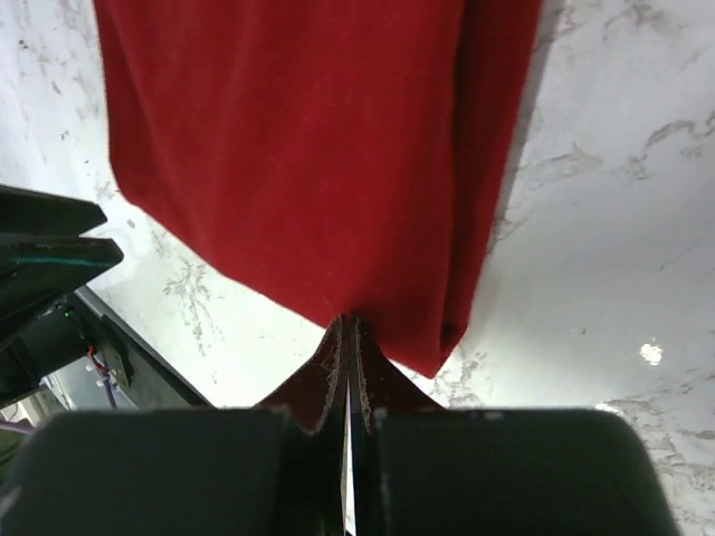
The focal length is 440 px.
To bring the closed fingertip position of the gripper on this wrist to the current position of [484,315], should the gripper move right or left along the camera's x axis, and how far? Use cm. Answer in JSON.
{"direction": "right", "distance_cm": 4.6}

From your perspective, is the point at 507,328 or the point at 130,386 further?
the point at 130,386

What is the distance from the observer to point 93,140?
297 mm

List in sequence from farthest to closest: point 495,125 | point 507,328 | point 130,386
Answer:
point 130,386, point 507,328, point 495,125

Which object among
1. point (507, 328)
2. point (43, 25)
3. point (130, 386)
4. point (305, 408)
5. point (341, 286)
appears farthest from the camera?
point (130, 386)

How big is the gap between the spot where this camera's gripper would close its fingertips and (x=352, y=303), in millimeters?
16

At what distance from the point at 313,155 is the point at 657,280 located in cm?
11.0

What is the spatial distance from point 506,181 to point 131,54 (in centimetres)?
17.4

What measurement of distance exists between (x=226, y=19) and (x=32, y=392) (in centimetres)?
47.9

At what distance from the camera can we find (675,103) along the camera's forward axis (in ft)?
0.31

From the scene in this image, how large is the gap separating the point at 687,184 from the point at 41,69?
380 millimetres

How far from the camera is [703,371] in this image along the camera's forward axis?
0.11 m

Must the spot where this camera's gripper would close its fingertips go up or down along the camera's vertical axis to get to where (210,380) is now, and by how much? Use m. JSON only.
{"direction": "down", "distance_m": 0.066}

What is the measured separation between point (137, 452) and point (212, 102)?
168mm

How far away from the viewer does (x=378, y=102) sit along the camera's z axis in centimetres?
12.7

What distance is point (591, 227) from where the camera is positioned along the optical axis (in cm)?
11.4

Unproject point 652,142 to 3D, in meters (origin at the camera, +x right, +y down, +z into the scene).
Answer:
(0.068, -0.029, 0.099)

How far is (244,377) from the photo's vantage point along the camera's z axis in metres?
0.30

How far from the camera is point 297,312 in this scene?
199 millimetres

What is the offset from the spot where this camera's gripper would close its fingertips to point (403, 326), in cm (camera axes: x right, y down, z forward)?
(1.9, 0.0, 0.6)

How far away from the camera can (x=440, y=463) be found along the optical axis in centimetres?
3.2

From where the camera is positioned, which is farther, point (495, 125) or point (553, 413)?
point (495, 125)

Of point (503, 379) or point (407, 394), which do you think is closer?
point (407, 394)

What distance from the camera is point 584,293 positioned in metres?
0.12

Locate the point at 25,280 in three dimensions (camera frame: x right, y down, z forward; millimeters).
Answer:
(-140, 5, 183)

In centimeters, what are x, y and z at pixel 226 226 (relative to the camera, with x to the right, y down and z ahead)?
(-5.8, -1.9, 19.6)
